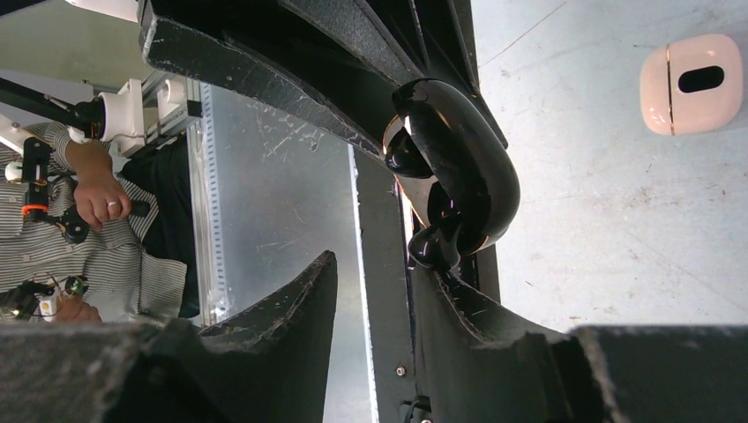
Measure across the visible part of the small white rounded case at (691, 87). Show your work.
True span ≈ 5.2 cm
Edges: (686, 39), (696, 132)
Span in the image = √((696 − 686)² + (132 − 39)²) = 94 px
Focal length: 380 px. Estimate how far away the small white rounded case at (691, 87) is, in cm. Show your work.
Depth = focal length × true span / span in the image = 380 × 5.2 / 94 = 21.0 cm
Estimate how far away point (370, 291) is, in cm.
40.9
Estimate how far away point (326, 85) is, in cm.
14.3
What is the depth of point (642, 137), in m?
0.24
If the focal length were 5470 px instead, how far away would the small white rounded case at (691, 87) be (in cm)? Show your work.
Depth = focal length × true span / span in the image = 5470 × 5.2 / 94 = 302.6 cm
